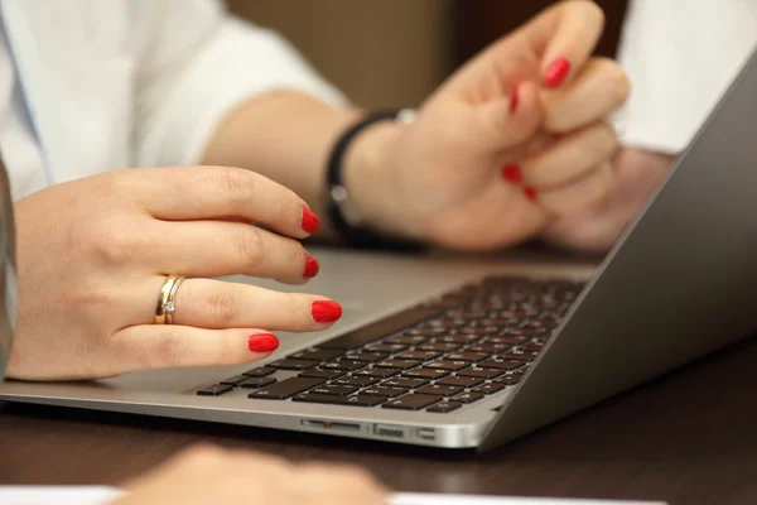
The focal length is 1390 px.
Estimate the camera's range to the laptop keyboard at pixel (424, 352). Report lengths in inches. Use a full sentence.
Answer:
The camera is separated from the laptop keyboard at pixel (424, 352) by 23.9 inches.
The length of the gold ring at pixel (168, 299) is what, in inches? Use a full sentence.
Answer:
The longest visible dimension of the gold ring at pixel (168, 299) is 0.8 inches.
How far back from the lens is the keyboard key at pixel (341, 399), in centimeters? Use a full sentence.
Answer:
From where the picture was taken, the keyboard key at pixel (341, 399) is about 53.3 centimeters away.
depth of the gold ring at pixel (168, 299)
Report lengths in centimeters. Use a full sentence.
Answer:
The camera sees the gold ring at pixel (168, 299) at a depth of 57.7 centimeters.
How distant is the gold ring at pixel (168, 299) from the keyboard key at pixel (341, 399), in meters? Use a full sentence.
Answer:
The actual distance between the keyboard key at pixel (341, 399) and the gold ring at pixel (168, 299) is close to 0.093 meters.
